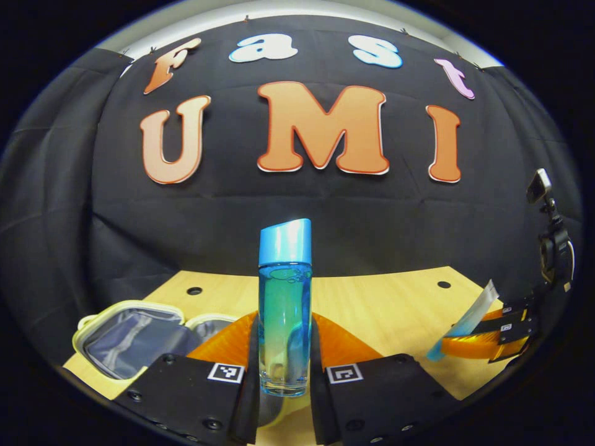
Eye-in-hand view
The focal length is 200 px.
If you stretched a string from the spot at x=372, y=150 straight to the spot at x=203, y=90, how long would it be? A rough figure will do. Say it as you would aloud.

fifty-seven centimetres

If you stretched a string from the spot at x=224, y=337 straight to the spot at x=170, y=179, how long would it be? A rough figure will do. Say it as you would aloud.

sixty-four centimetres

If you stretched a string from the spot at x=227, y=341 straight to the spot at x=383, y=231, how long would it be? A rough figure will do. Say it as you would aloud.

sixty-two centimetres

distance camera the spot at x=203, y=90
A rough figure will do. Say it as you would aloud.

forty-four centimetres

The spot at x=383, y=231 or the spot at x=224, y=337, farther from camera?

the spot at x=383, y=231

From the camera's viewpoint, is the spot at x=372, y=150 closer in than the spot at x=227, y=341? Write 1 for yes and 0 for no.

0

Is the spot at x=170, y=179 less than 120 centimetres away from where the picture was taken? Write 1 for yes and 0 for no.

1

